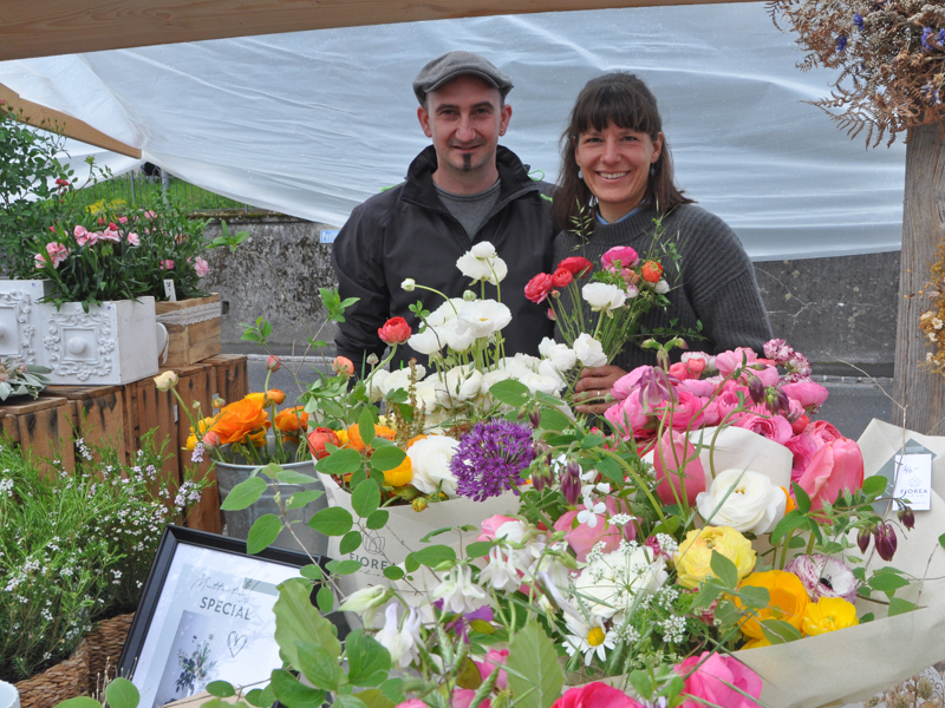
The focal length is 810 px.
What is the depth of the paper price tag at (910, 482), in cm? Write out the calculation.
Edge pixels: (914, 453), (913, 510)
True size ≈ 5.2 cm
Apparent size = √((914 − 913)² + (510 − 453)²) = 57 px
Distance from the camera = focal length × true size ÷ apparent size = 810 × 5.2 ÷ 57 = 73.9 cm
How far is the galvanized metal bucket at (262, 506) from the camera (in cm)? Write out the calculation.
Edge pixels: (220, 497), (326, 498)
True size ≈ 12.9 cm
Apparent size = √((326 − 220)² + (498 − 497)²) = 106 px
Distance from the camera = focal length × true size ÷ apparent size = 810 × 12.9 ÷ 106 = 98.6 cm
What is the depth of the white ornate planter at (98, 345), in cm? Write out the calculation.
Edge pixels: (42, 340), (156, 340)
True size ≈ 28.1 cm
Apparent size = 156 − 42 = 114 px
Distance from the camera = focal length × true size ÷ apparent size = 810 × 28.1 ÷ 114 = 199.7 cm
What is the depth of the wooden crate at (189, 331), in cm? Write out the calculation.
Edge pixels: (187, 298), (186, 365)
True size ≈ 19.3 cm
Apparent size = √((187 − 186)² + (365 − 298)²) = 67 px
Distance from the camera = focal length × true size ÷ apparent size = 810 × 19.3 ÷ 67 = 233.3 cm
